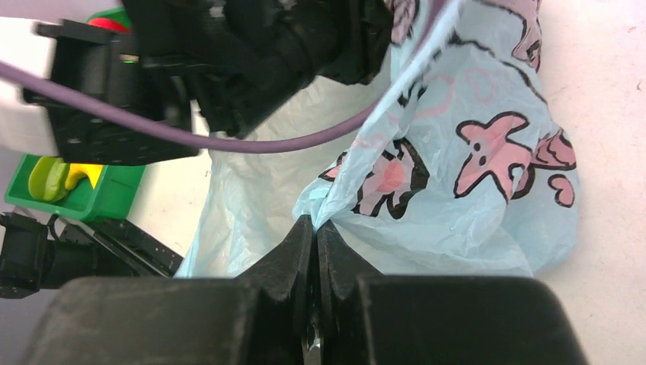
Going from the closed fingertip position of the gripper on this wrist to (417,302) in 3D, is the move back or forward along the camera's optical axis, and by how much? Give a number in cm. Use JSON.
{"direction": "back", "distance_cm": 11.8}

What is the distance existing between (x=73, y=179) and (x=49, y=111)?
0.47m

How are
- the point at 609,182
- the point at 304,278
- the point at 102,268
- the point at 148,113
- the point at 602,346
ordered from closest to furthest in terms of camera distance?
the point at 304,278, the point at 148,113, the point at 602,346, the point at 609,182, the point at 102,268

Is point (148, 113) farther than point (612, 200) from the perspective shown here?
No

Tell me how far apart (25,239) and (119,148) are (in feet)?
0.97

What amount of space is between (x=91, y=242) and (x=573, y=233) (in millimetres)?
584

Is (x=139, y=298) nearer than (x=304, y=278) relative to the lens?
Yes

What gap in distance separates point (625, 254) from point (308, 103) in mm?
302

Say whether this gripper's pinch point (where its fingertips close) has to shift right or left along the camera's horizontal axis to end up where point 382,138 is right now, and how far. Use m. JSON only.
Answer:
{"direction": "right", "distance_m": 0.031}

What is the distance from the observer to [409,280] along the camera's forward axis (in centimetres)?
3.3

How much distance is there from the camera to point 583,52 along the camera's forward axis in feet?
0.97

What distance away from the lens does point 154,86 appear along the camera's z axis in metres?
0.20

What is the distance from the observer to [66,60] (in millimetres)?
182

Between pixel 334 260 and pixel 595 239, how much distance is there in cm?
26.1

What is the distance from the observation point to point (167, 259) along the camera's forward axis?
0.43 metres

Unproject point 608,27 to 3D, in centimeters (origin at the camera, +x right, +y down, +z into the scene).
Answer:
(25.8, -13.9, 29.3)

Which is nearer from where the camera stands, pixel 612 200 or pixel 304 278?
pixel 304 278

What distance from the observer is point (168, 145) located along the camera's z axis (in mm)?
207

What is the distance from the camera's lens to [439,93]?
187 millimetres

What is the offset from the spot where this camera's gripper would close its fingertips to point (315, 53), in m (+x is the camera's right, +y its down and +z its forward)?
(-0.001, -0.102, 0.065)

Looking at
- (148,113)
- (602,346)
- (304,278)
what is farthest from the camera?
(602,346)

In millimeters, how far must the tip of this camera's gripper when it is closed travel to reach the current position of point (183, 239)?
330

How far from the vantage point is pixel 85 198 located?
543 mm

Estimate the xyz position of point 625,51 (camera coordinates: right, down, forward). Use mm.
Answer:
(262, -113, 281)

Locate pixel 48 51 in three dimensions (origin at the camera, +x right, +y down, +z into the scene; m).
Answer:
(-0.148, -0.071, 0.178)

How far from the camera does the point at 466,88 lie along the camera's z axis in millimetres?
193

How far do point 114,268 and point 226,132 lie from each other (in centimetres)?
35.8
